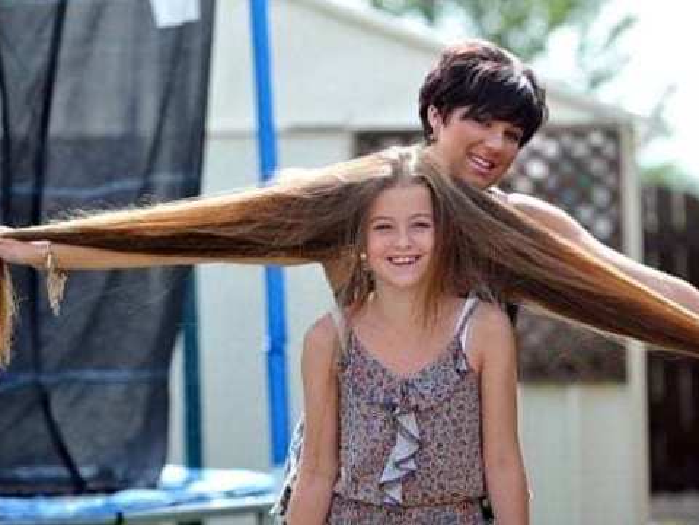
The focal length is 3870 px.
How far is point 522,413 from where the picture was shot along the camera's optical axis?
17515mm

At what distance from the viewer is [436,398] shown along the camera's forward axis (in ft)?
21.7

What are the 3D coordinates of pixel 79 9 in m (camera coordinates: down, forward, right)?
(-0.71, 10.86, -0.76)

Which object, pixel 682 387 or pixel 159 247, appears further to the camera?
pixel 682 387

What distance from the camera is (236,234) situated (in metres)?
6.96

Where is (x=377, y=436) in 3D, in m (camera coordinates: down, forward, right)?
(0.30, 6.62, 0.05)

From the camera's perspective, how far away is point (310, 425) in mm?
6789

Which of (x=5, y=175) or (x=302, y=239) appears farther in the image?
(x=5, y=175)

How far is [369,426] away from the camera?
6637mm

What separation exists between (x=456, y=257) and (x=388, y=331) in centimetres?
18

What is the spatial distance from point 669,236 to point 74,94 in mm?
12159

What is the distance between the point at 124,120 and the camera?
35.7 ft

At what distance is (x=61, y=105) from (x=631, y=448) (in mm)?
6971

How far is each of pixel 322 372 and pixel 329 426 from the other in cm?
10

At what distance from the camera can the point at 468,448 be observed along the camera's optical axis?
6.65 meters

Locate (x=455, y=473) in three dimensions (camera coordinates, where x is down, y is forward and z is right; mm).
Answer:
(360, 6625, 181)

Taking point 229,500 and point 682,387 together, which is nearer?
point 229,500

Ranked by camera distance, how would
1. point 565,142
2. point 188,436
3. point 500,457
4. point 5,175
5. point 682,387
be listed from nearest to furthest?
point 500,457 → point 5,175 → point 188,436 → point 565,142 → point 682,387

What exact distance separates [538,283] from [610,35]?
144 ft

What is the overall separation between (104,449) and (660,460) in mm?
13144

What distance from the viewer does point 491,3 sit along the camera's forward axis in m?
50.8

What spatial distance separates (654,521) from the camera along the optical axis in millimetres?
21108

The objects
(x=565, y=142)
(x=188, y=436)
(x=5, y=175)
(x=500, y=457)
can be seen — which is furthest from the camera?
(x=565, y=142)
